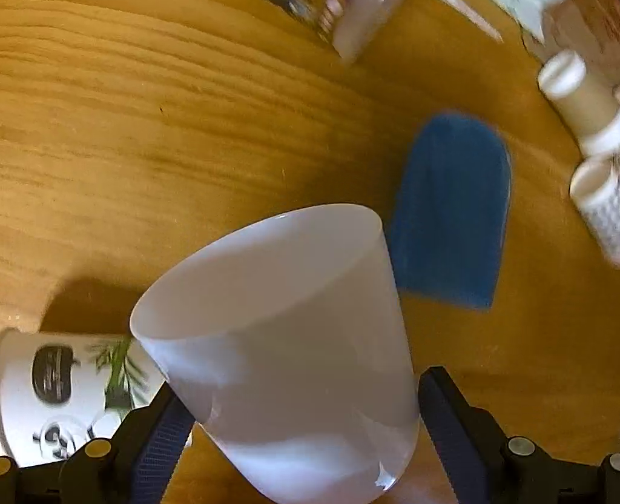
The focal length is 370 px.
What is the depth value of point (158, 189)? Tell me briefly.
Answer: In camera coordinates, point (158, 189) has a depth of 7 inches.
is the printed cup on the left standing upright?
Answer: No, the printed cup on the left is lying on its side.
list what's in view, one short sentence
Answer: A plain white cup between black gripper fingers, a printed white cup, a flat blue round-ended piece, and some white cylindrical items and blurry clutter on a wooden surface.
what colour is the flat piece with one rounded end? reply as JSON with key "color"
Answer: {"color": "blue"}
